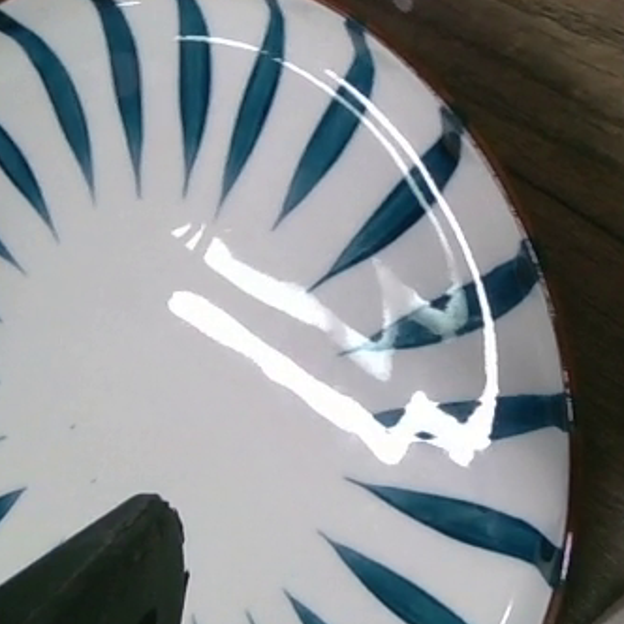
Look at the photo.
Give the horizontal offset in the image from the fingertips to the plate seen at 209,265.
left 0.049 meters
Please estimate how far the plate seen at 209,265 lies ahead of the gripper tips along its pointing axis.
0.085 meters
